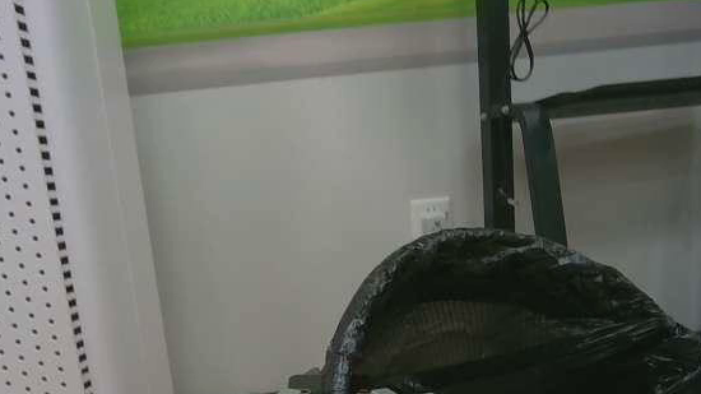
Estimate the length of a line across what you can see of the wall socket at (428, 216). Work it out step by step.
Real size ≈ 7.2 cm
Edges: (411, 219), (450, 214)
Size in pixels = √((450 - 411)² + (219 - 214)²) = 39 px
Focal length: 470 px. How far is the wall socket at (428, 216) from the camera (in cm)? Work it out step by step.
Distance from the camera = focal length × real size / size in pixels = 470 × 7.2 / 39 = 86.8 cm
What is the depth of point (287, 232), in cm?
83.2
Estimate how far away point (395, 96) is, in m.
0.806
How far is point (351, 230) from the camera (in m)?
0.839
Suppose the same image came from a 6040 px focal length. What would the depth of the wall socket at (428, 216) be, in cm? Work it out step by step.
Distance from the camera = focal length × real size / size in pixels = 6040 × 7.2 / 39 = 1115.1 cm
